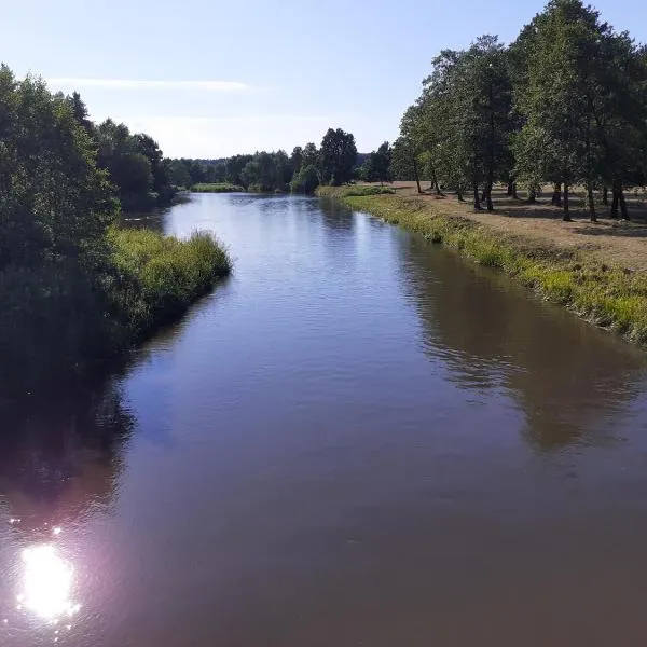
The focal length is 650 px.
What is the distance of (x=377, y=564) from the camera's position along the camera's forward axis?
32.5 ft

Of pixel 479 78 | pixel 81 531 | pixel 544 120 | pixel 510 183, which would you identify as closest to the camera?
pixel 81 531

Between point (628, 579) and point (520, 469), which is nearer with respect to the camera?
point (628, 579)

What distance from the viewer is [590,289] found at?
24.5 metres

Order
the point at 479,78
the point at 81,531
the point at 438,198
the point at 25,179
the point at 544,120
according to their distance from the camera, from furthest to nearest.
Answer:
the point at 438,198 > the point at 479,78 > the point at 544,120 > the point at 25,179 > the point at 81,531

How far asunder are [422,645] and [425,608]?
66cm

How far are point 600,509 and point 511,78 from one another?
1664 inches

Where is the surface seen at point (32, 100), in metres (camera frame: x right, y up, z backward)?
(-10.22, 7.83, -23.00)

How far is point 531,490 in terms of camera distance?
1202 centimetres

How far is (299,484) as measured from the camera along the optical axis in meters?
12.4

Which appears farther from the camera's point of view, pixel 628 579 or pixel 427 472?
pixel 427 472

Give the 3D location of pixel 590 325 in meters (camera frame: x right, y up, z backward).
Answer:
(9.24, -0.06, -22.64)

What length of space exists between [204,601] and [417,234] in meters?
42.2

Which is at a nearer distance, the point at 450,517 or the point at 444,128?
the point at 450,517

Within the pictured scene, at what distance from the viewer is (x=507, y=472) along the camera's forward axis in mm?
12688

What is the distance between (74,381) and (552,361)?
13846 millimetres

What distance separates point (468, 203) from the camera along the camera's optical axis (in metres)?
60.0

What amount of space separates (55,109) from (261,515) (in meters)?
18.9

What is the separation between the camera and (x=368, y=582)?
950 cm

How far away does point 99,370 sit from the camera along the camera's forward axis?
19391mm

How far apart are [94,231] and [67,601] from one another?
17677 mm

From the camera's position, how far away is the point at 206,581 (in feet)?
31.6

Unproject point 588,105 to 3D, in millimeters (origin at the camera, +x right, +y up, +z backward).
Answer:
(14933, 12318, -36906)
